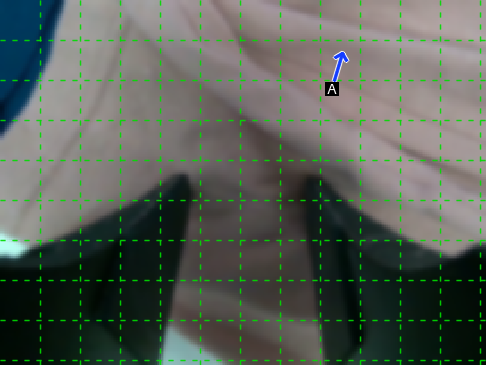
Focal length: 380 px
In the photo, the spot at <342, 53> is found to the right of the gripper.
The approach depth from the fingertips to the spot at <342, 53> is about 1.7 in.
